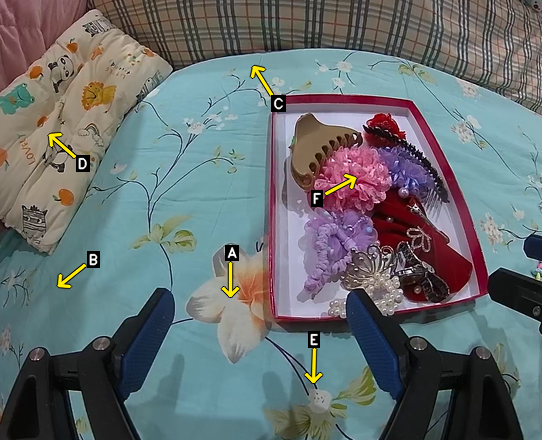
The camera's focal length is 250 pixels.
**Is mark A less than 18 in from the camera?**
Yes.

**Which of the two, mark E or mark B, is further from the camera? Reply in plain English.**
Mark B is farther.

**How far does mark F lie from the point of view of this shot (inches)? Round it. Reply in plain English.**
Around 9 in.

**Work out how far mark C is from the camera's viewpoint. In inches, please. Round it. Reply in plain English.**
I'd say 15 in.

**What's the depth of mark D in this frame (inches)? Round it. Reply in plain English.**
Maybe 10 in.

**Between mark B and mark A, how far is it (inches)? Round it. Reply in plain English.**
I'd say 9 in.

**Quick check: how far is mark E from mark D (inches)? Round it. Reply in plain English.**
Roughly 18 in.

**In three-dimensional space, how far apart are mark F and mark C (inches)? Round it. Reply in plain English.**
About 11 in.

